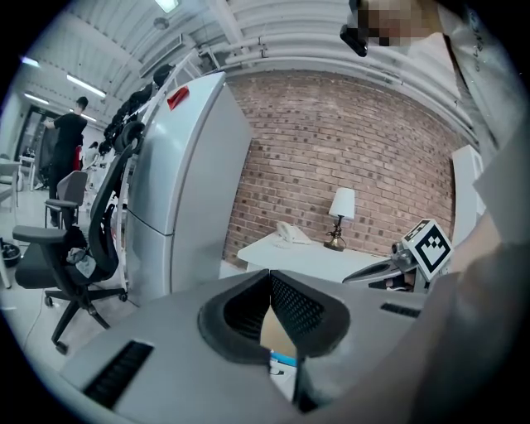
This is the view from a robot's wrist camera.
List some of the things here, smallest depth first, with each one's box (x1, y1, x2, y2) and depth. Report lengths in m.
1. white telephone: [277, 221, 311, 244]; 0.651 m
2. white table lamp: [324, 188, 355, 252]; 0.678 m

